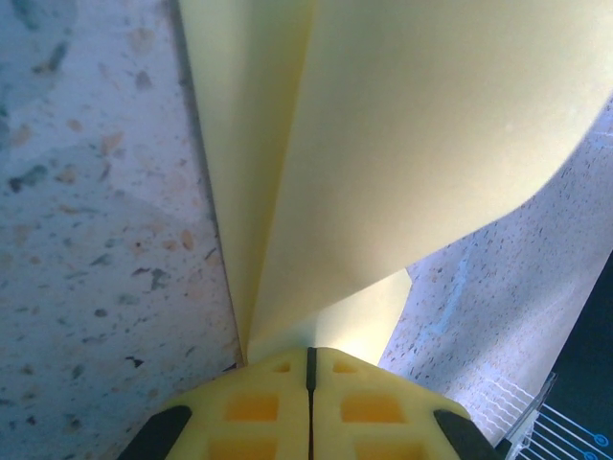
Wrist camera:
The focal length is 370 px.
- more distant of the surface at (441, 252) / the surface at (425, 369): the surface at (425, 369)
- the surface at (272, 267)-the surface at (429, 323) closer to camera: the surface at (272, 267)
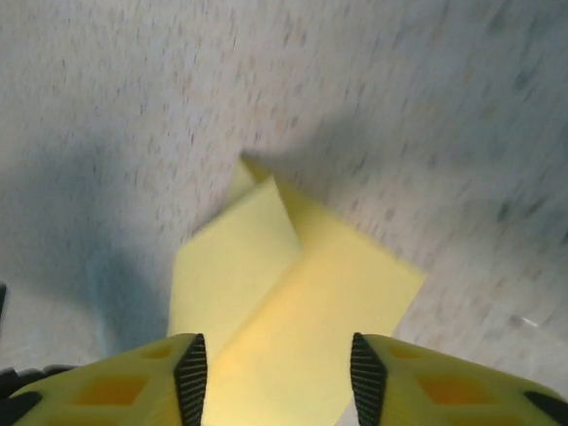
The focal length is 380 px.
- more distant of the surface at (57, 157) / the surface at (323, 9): the surface at (57, 157)
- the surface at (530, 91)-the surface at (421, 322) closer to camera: the surface at (530, 91)
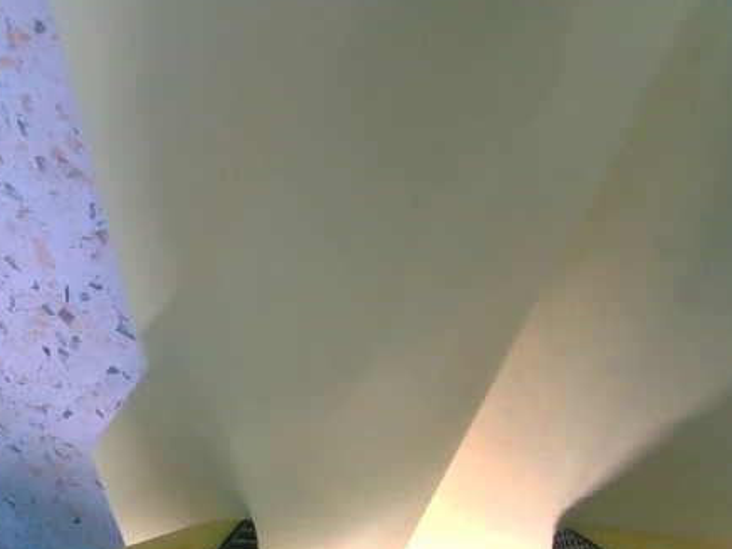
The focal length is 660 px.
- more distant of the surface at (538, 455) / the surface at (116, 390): the surface at (116, 390)
